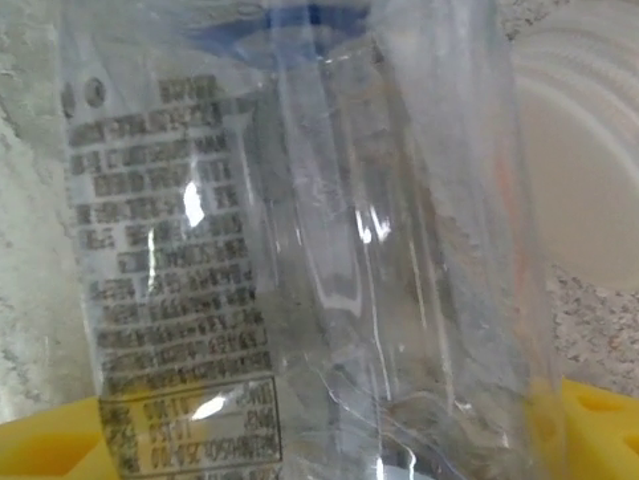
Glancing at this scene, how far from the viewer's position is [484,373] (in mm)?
108

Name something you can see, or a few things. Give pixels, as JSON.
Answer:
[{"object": "clear bottle", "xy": [310, 196]}]

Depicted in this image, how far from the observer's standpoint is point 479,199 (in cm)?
10.3

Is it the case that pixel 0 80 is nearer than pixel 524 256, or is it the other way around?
pixel 0 80

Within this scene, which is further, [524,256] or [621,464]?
[524,256]

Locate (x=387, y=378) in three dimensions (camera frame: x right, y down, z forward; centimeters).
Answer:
(1.4, 2.7, 10.4)

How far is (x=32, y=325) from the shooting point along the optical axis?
9.1cm

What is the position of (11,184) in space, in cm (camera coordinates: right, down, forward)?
(-5.0, -0.9, 8.8)

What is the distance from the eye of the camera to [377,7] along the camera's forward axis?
9.1 cm

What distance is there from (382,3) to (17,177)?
0.226 ft

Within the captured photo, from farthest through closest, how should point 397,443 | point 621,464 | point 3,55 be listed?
point 397,443, point 3,55, point 621,464

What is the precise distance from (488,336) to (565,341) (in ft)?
0.06

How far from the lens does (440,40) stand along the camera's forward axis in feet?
0.32

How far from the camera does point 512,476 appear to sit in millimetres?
112

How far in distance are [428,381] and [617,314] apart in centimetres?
4.6

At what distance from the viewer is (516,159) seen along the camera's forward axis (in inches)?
4.00

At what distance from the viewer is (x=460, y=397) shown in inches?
4.23
